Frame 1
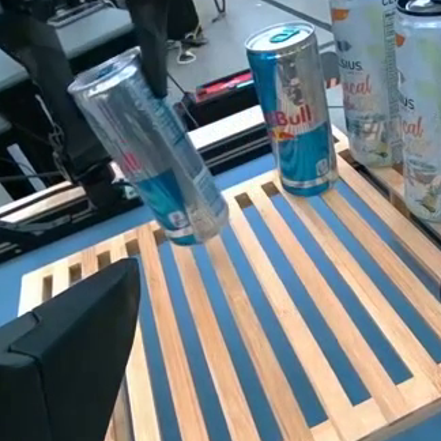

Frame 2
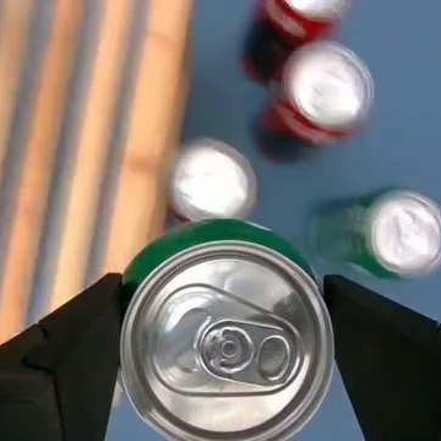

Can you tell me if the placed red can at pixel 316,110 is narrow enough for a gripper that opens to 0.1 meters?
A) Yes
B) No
A
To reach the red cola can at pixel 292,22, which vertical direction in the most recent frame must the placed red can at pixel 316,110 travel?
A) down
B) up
B
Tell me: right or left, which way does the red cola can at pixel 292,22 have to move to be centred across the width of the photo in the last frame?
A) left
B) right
A
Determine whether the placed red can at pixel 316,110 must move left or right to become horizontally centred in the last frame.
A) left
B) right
A
